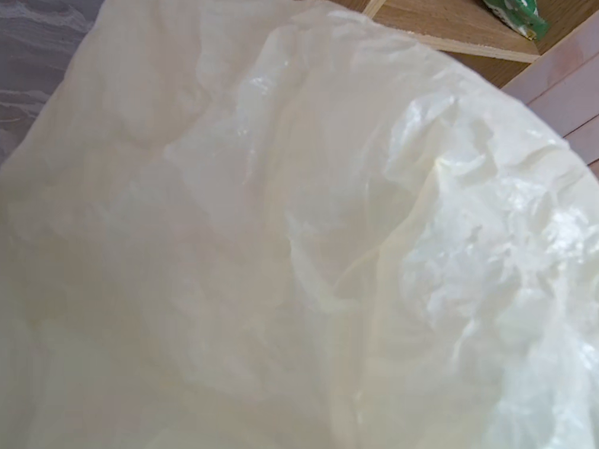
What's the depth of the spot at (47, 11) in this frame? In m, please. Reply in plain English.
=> The camera is 0.362 m from the spot at (47, 11).
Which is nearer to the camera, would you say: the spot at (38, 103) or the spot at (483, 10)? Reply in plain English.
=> The spot at (38, 103).
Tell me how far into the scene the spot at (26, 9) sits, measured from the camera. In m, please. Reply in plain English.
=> 0.355 m from the camera.
